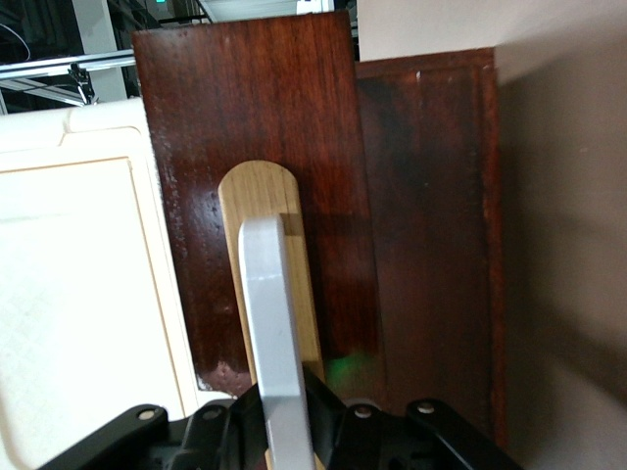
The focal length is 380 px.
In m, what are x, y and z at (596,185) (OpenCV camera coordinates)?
(0.126, -0.025, 0.170)

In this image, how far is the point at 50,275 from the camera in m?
0.265

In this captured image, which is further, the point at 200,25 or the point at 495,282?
the point at 495,282

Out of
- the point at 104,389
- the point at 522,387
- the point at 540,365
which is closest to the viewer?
the point at 540,365

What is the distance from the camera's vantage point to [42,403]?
0.286 m

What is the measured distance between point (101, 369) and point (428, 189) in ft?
0.889

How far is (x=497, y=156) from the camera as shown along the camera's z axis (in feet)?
0.813

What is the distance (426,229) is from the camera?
257 millimetres

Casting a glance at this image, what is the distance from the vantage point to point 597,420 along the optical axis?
0.627ft

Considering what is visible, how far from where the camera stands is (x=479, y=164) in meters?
0.249

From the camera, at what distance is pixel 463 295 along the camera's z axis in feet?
0.879

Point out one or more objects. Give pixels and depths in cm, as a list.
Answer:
- tan rounded wooden strip (257, 196): 14.0 cm
- bar (275, 343): 11.9 cm

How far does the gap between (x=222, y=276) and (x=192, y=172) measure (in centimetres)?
4.2

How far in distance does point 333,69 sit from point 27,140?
220mm

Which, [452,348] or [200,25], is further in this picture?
[452,348]

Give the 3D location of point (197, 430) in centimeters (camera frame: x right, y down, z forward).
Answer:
(-3.2, 5.1, 10.2)

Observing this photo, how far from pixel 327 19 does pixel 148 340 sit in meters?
0.246

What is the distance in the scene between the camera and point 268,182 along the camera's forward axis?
0.457 feet
